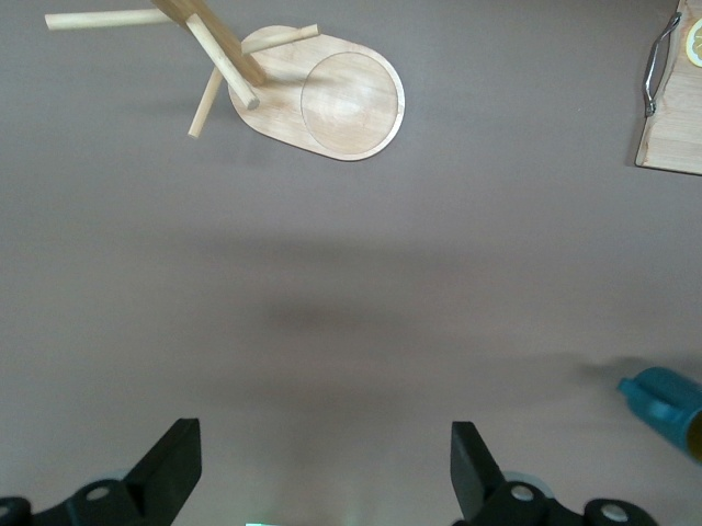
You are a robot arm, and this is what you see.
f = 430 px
Work out how far the spot at 578,322 is from the camera's viewpoint.
60.3 centimetres.
How far does the camera sit from the spot at 666,100?
52.6 centimetres.
distance from camera to the spot at 235,480?
65.9 centimetres.
depth from camera for the spot at 169,140
53.1 centimetres.
